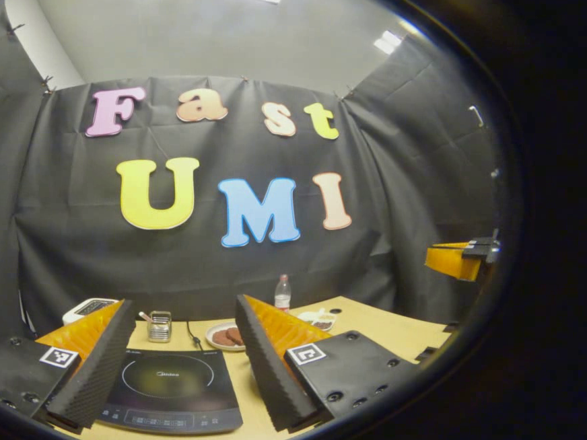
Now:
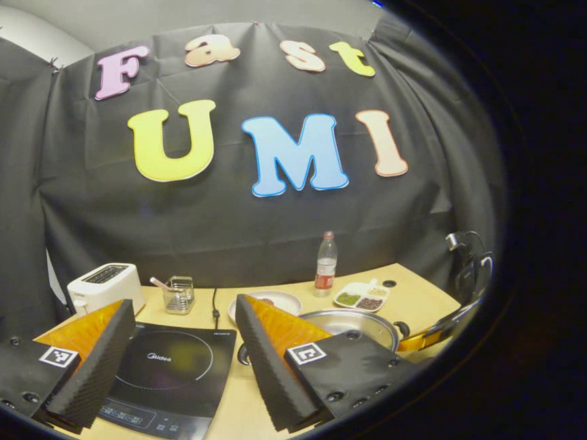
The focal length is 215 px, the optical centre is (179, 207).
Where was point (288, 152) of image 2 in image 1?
[253, 210]
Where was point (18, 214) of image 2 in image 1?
out of view
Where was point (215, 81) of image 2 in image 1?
[201, 139]
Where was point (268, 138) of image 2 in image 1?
[239, 198]
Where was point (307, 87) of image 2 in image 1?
[277, 150]
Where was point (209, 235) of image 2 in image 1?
[181, 277]
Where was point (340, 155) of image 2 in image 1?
[295, 213]
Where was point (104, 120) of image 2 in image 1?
[91, 159]
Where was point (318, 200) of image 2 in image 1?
[274, 249]
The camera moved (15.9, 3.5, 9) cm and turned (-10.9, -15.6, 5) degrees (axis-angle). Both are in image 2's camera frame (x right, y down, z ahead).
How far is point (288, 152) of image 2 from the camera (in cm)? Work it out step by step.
In image 1: (253, 210)
Lens distortion: too large to triangulate
Estimated depth ≈ 67.2 cm
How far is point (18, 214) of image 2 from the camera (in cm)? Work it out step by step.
In image 1: out of view, so can't triangulate
Estimated depth ≈ 76.4 cm
